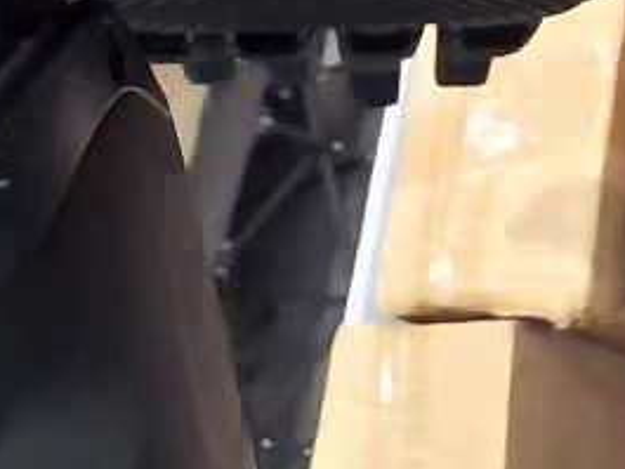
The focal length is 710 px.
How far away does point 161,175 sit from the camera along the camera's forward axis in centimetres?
7.0

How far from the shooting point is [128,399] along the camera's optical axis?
0.210ft

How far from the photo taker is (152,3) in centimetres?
7.5

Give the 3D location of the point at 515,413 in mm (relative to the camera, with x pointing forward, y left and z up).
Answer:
(254, -67, -59)

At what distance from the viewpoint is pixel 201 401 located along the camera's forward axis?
0.249 ft

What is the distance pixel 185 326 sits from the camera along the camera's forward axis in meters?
0.072

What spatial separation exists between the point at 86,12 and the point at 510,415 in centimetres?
22.5

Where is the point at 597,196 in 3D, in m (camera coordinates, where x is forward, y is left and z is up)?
(0.257, -0.099, 0.014)

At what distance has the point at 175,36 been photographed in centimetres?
9.4

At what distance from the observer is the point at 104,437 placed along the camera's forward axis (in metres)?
0.062

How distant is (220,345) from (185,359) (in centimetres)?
1.1

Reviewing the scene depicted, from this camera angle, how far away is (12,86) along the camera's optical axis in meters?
0.052

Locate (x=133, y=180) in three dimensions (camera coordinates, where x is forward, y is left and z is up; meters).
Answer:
(0.065, 0.017, 0.005)

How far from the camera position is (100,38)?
0.062 meters
